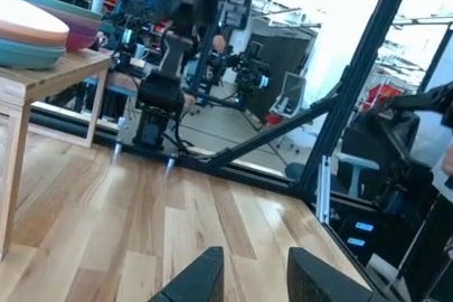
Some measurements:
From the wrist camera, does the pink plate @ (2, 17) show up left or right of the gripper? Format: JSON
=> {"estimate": "left"}
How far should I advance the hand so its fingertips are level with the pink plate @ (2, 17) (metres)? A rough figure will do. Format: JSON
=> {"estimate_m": 0.22}
